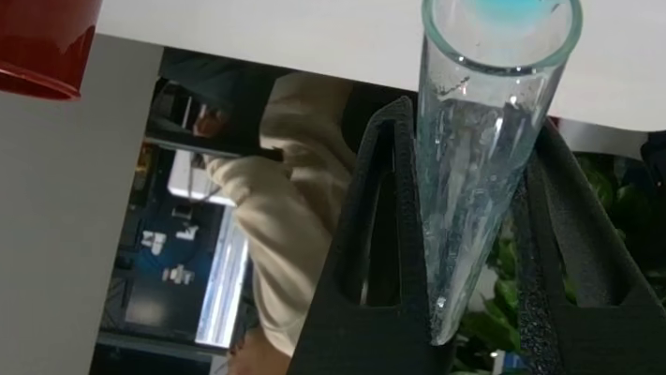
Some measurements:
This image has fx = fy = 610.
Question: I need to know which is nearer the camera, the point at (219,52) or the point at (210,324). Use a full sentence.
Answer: Of the point at (219,52) and the point at (210,324), the camera is closer to the point at (219,52).

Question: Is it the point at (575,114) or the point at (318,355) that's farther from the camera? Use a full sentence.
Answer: Of the point at (575,114) and the point at (318,355), the one with the larger depth is the point at (575,114).

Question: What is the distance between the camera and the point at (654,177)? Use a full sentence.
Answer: Looking through the camera, the point at (654,177) is about 1.959 m away.

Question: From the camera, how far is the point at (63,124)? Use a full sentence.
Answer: The distance between the lens and the point at (63,124) is 0.744 m.

